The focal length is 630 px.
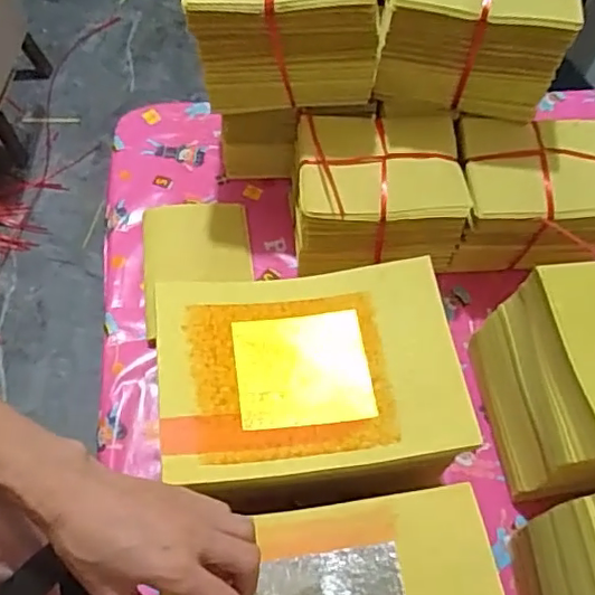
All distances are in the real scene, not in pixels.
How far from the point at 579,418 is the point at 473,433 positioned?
0.104 metres

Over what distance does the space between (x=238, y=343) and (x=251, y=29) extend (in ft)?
0.888

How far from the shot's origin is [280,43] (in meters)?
0.554

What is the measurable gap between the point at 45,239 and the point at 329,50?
1.203 metres

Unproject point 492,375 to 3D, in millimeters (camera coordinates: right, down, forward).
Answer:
(186, 74, 605)

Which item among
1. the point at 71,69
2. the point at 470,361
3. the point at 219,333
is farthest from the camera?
the point at 71,69

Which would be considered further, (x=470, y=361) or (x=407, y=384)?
(x=470, y=361)

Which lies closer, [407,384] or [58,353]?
[407,384]

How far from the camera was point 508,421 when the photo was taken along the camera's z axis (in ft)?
1.893

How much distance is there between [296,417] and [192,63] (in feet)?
5.483

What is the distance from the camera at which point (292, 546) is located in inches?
17.91

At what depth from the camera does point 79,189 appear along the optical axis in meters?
1.617

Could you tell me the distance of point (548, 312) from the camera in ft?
1.750

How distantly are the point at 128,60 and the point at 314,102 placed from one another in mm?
1446

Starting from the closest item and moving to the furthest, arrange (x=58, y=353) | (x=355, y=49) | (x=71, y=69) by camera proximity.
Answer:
1. (x=355, y=49)
2. (x=58, y=353)
3. (x=71, y=69)

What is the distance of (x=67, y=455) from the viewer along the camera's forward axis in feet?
1.233

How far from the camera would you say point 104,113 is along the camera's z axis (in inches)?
68.42

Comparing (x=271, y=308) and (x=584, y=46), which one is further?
(x=584, y=46)

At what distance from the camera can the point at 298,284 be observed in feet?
1.728

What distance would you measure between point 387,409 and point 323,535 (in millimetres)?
101

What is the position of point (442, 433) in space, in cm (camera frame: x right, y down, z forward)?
(10.5, 9.8, 45.9)

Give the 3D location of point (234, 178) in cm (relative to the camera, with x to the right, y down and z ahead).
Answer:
(-7.5, -14.1, 74.5)

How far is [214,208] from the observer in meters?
0.716
